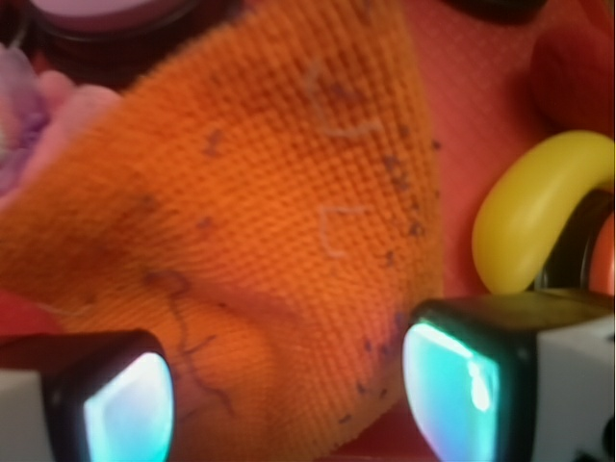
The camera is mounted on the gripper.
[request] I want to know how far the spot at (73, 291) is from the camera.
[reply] From where the picture was taken, the spot at (73, 291) is about 7.5 centimeters away.
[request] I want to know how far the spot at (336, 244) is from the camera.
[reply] From where the picture was taken, the spot at (336, 244) is about 6.1 centimeters away.
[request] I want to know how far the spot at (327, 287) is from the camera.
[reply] From where the picture was taken, the spot at (327, 287) is about 6.3 centimeters away.
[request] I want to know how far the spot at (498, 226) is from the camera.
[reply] From where the picture was taken, the spot at (498, 226) is about 10.0 centimeters away.
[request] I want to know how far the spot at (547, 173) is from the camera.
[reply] From where the picture was taken, the spot at (547, 173) is about 9.9 centimeters away.
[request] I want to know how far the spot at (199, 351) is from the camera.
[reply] From where the picture was taken, the spot at (199, 351) is about 7.5 centimeters away.
